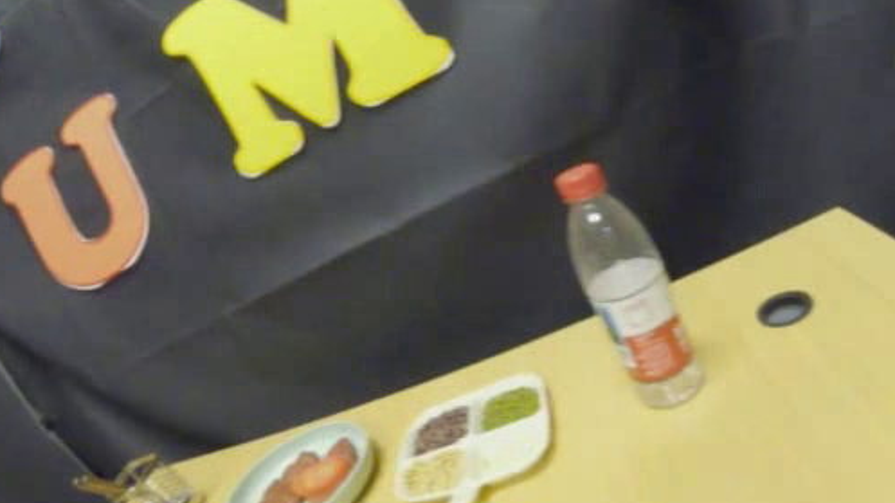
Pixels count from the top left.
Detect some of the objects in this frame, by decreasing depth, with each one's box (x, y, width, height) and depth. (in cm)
- orange letter: [2, 92, 147, 198]; 79.3 cm
- clear plastic bottle: [555, 162, 147, 245]; 42.5 cm

